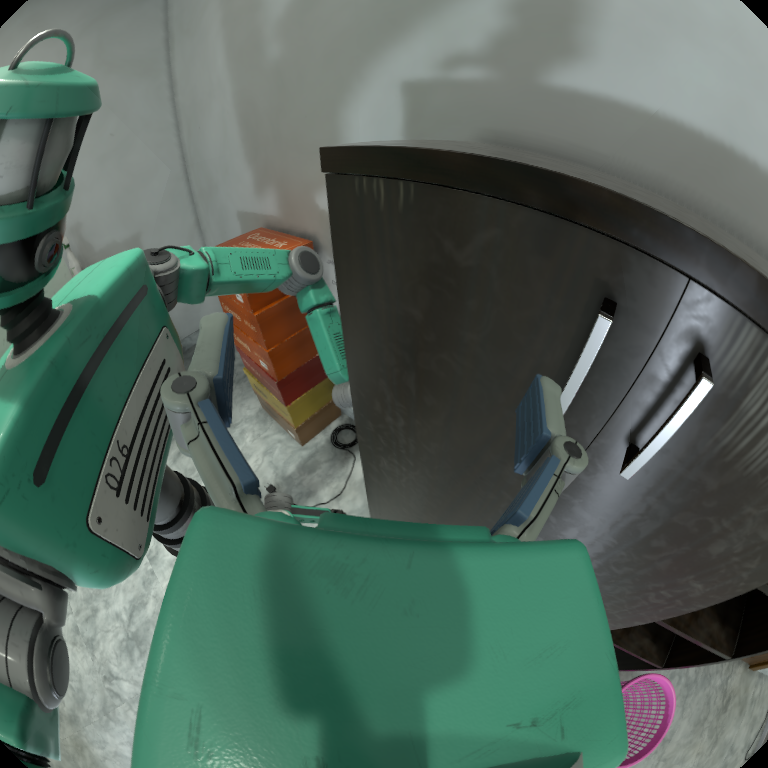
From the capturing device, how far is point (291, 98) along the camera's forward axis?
596 millimetres

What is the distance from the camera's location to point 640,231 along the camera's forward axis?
0.418ft

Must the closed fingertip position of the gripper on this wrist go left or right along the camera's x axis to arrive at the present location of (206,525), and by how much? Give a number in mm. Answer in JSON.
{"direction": "left", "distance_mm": 27}

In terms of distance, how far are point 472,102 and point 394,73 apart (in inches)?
7.50

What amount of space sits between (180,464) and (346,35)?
1.72 m

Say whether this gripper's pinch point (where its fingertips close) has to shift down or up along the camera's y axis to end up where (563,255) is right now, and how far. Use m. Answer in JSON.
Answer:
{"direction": "up", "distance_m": 0.078}

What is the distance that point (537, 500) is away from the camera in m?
0.07

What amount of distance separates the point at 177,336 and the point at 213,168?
1233mm

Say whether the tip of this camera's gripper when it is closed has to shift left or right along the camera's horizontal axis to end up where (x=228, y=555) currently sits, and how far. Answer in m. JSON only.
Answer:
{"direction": "left", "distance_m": 0.022}

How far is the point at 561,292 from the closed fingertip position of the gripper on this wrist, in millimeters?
152

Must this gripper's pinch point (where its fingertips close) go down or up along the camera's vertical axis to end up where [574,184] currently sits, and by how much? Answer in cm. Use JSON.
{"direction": "up", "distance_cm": 11.4}

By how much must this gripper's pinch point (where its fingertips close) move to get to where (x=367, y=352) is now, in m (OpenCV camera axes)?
(-0.023, -0.033, 0.284)

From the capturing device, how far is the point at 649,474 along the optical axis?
0.20 metres

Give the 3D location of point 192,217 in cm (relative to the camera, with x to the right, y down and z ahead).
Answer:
(-115.6, -100.5, 147.6)

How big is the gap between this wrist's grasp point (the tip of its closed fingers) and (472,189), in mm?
158

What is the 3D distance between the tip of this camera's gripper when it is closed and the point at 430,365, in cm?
21.8

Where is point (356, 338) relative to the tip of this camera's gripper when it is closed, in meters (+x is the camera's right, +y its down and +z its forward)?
(-0.038, -0.052, 0.283)

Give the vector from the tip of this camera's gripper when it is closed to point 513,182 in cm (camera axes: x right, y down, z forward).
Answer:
(8.4, -12.5, 4.0)

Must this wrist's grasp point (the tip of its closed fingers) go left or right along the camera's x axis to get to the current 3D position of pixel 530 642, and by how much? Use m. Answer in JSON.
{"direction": "right", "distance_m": 0.020}

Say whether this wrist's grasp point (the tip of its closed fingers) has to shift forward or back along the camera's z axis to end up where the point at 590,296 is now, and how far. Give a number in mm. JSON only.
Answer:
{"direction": "forward", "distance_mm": 51}
